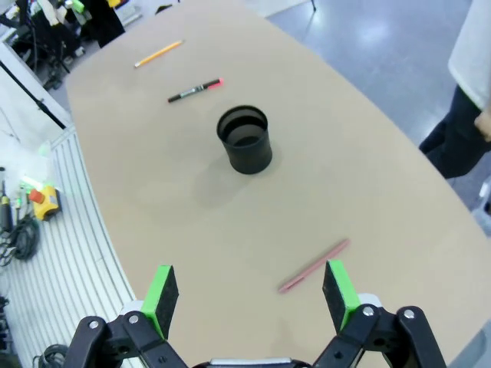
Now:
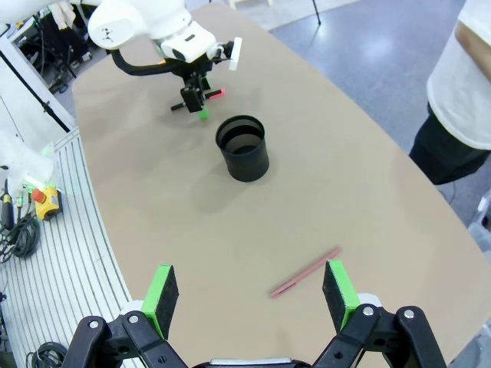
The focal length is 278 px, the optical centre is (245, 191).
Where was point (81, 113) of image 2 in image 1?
[76, 110]
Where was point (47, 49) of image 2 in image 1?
[40, 46]
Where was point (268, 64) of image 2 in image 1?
[267, 52]
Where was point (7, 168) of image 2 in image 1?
[3, 169]
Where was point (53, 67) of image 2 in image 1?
[46, 63]
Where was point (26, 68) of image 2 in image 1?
[19, 67]
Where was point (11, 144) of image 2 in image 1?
[6, 145]
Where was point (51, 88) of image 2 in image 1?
[45, 85]
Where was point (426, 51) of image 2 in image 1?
[423, 36]
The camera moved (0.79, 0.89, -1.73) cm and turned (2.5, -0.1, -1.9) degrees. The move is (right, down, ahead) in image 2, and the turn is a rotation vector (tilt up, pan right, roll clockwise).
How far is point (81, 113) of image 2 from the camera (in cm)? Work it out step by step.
In image 1: (76, 110)
Lens distortion: too large to triangulate
Depth ≈ 69.2 cm
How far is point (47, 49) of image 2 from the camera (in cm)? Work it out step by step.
In image 1: (40, 46)
Lens distortion: too large to triangulate
Depth ≈ 227.0 cm
